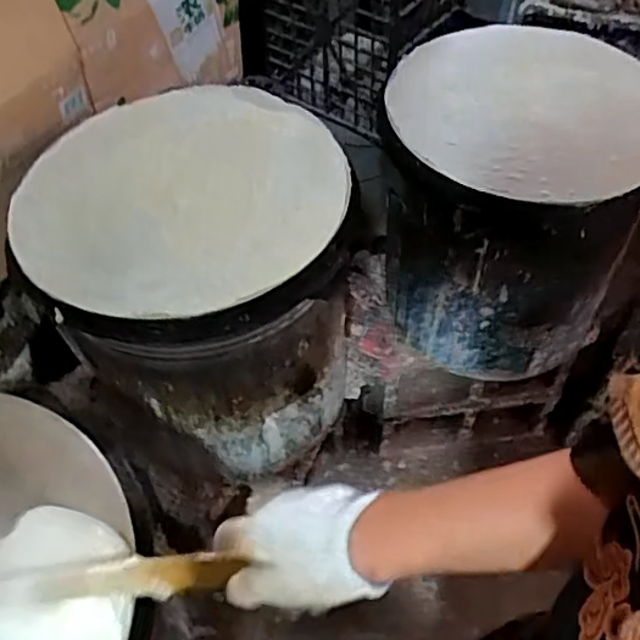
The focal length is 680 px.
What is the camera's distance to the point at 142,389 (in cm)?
81.3

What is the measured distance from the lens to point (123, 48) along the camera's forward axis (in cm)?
99.7

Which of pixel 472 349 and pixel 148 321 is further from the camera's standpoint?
pixel 472 349

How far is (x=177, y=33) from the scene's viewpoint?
1.063 m

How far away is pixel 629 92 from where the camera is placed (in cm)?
86.7

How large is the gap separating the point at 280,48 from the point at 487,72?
69.0 cm

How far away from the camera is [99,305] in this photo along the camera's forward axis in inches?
27.55

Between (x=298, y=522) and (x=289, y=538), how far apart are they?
12mm

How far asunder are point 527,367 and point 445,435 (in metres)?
0.400

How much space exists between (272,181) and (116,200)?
17.8 centimetres

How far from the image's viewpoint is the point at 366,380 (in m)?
1.074

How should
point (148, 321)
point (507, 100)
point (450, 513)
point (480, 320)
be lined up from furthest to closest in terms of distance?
point (480, 320) → point (507, 100) → point (148, 321) → point (450, 513)

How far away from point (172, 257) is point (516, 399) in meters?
0.813

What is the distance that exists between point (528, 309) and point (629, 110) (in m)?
0.287

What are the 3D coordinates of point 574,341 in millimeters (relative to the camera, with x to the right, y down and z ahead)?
(405, 35, 1062)

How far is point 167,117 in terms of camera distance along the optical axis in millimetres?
861

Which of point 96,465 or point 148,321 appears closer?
point 96,465

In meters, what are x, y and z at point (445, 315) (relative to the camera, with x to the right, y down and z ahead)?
(0.189, -0.007, 1.012)

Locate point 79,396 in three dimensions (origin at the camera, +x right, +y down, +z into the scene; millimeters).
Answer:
(-368, 118, 1063)

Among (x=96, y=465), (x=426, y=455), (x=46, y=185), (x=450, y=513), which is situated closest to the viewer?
(x=450, y=513)

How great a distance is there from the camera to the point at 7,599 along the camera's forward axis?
0.509 metres

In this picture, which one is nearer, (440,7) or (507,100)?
(507,100)

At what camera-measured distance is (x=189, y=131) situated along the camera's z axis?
852mm
